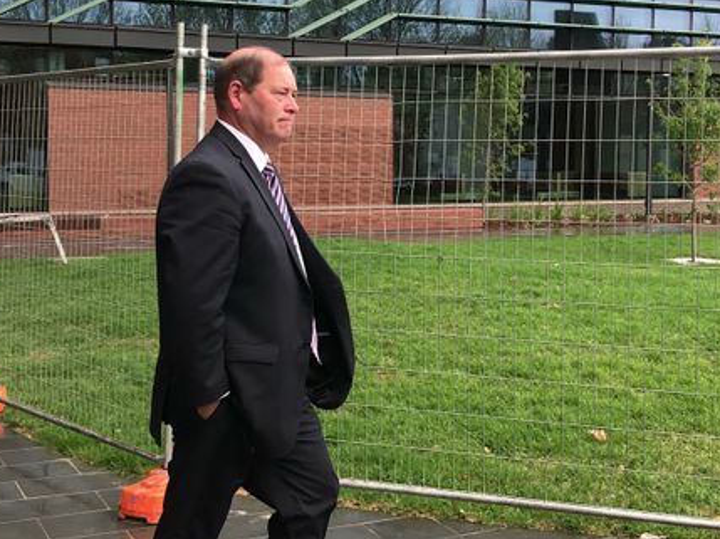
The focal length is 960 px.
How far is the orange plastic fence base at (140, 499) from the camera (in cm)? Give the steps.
Edge pixels: (153, 469), (153, 524)
Physical span ≈ 26.1 cm
Span in pixels = 524 - 469 = 55 px
Distance = focal length · physical span / span in pixels = 960 · 26.1 / 55 = 455.6 cm
